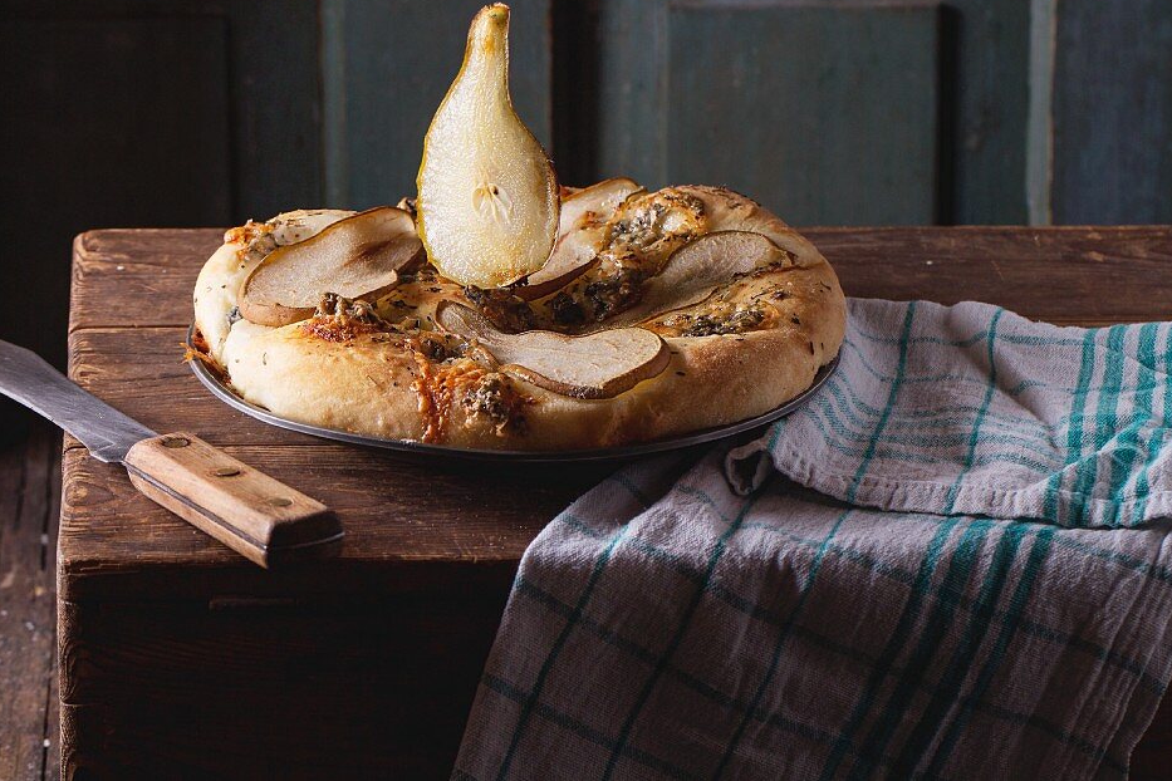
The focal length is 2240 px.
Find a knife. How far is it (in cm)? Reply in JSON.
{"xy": [161, 458], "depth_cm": 87.5}
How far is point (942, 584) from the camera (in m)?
0.83
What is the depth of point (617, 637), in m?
0.83
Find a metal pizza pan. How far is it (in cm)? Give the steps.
Pixel: (514, 455)
Endpoints: (199, 378), (802, 406)
Size in the image = sqrt((802 - 199)^2 + (406 - 378)^2) = 604 px
Actual size: about 23.4 cm
Depth = focal length * actual size / size in the image = 2240 * 23.4 / 604 = 86.8 cm
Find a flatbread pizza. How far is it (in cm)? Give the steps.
Pixel: (570, 386)
Endpoints: (200, 347), (841, 309)
Size in the image = sqrt((841 - 200)^2 + (347 - 309)^2) = 642 px
Actual size: about 26.6 cm
Depth = focal length * actual size / size in the image = 2240 * 26.6 / 642 = 92.8 cm
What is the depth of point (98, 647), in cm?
85.9
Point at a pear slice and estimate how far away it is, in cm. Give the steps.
Pixel: (485, 173)
Endpoints: (481, 10), (488, 286)
Size in the image = sqrt((488 - 481)^2 + (286 - 10)^2) = 276 px
Actual size: about 11.9 cm
Depth = focal length * actual size / size in the image = 2240 * 11.9 / 276 = 96.6 cm
